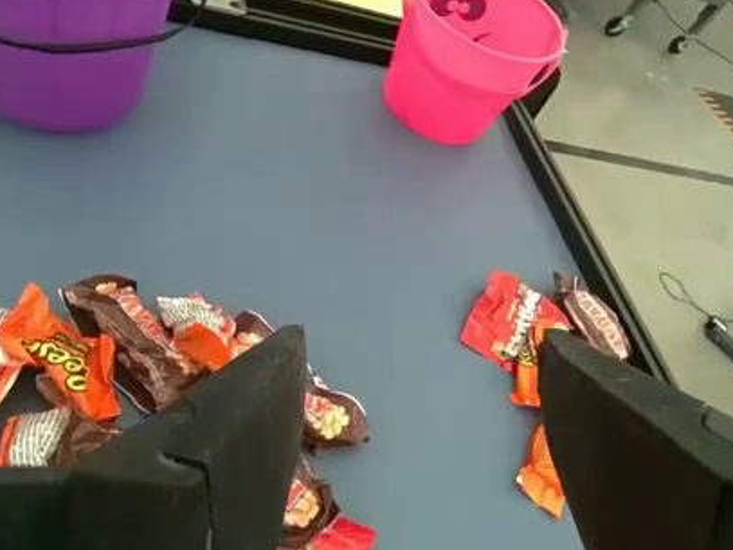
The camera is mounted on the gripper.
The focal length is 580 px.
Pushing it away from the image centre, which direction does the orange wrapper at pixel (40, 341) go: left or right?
left
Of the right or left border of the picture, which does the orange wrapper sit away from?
right
